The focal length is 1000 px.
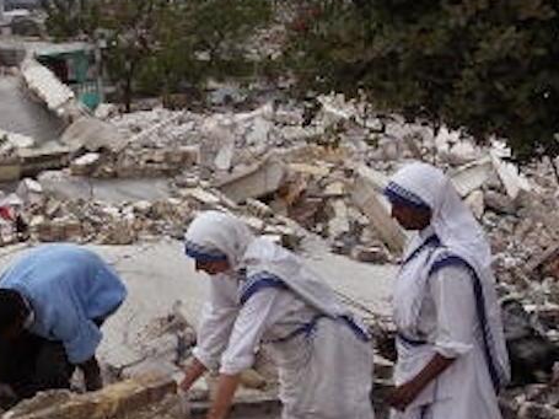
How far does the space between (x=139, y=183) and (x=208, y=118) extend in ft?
14.8

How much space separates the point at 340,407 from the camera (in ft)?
13.7

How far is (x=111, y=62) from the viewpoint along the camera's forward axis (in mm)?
30136

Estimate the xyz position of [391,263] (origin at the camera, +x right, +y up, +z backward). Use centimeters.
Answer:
(92, -46, -862)

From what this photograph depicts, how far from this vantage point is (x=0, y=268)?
6.49 metres

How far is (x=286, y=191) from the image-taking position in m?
10.5

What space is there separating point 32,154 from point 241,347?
6627mm

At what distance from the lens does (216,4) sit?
2847cm

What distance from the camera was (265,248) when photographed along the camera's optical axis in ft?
13.1

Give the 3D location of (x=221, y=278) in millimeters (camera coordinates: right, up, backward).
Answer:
(-241, -286, -4143)

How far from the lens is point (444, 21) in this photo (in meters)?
4.19

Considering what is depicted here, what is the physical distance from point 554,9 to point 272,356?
176cm

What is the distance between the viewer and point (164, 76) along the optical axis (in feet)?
93.6

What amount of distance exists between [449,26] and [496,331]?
1221 mm

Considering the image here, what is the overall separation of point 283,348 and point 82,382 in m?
1.37

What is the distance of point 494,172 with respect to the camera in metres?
11.3

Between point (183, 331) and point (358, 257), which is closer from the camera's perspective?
point (183, 331)

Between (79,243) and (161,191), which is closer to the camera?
(79,243)

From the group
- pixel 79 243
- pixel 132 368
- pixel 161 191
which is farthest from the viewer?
pixel 161 191

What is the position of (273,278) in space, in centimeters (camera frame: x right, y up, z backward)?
(-3, -27, -390)

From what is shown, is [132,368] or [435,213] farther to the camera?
[132,368]

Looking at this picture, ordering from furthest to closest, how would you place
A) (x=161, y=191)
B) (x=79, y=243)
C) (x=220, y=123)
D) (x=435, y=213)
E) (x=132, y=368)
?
(x=220, y=123), (x=161, y=191), (x=79, y=243), (x=132, y=368), (x=435, y=213)

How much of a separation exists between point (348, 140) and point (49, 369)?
27.7ft
